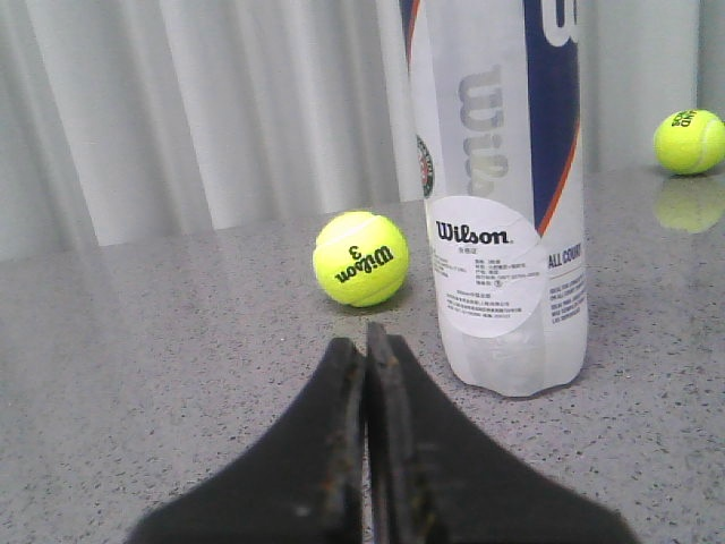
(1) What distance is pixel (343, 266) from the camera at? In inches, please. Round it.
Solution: ~14 inches
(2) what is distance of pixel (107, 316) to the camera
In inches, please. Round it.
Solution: ~18 inches
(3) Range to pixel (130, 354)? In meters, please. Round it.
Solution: ~0.39 meters
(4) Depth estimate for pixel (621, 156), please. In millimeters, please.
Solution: ~667 millimeters
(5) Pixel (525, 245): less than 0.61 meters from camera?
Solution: yes
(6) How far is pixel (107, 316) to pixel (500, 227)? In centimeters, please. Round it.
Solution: ~35 centimeters
